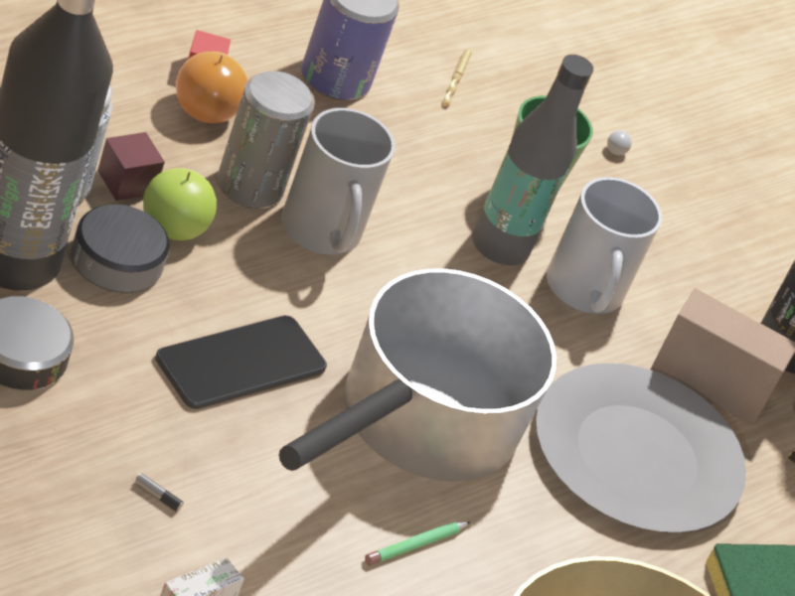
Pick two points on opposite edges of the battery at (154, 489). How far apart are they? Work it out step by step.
Physical span ≈ 4.6 cm
Opposite edges: (136, 477), (181, 507)
Span in the image = √((181 - 136)² + (507 - 477)²) = 54 px
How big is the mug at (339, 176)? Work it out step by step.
Physical span ≈ 13.6 cm
Opposite edges: (313, 250), (362, 112)
Span in the image = √((362 - 313)² + (250 - 112)²) = 146 px
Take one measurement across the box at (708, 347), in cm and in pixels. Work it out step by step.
Physical span ≈ 11.0 cm
Opposite edges: (670, 327), (775, 384)
Span in the image = √((775 - 670)² + (384 - 327)²) = 119 px
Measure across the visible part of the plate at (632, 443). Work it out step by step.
Physical span ≈ 19.9 cm
Opposite edges: (542, 398), (740, 497)
Span in the image = √((740 - 542)² + (497 - 398)²) = 221 px
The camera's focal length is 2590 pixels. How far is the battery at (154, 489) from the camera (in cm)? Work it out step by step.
Distance from the camera = focal length × physical span / span in the image = 2590 × 4.6 / 54 = 220.6 cm
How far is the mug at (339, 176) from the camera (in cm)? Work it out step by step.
Distance from the camera = focal length × physical span / span in the image = 2590 × 13.6 / 146 = 241.3 cm
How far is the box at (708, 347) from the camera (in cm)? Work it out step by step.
Distance from the camera = focal length × physical span / span in the image = 2590 × 11.0 / 119 = 239.4 cm
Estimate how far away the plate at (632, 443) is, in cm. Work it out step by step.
Distance from the camera = focal length × physical span / span in the image = 2590 × 19.9 / 221 = 233.2 cm
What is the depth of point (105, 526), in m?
2.12
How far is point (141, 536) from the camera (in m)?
2.12
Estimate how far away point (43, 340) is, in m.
2.20
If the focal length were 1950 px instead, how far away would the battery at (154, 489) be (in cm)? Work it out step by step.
Distance from the camera = focal length × physical span / span in the image = 1950 × 4.6 / 54 = 166.1 cm
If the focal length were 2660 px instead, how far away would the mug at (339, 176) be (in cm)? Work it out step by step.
Distance from the camera = focal length × physical span / span in the image = 2660 × 13.6 / 146 = 247.8 cm
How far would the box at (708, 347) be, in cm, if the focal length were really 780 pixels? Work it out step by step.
Distance from the camera = focal length × physical span / span in the image = 780 × 11.0 / 119 = 72.1 cm
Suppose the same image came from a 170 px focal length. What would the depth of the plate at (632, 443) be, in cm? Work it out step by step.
Distance from the camera = focal length × physical span / span in the image = 170 × 19.9 / 221 = 15.3 cm
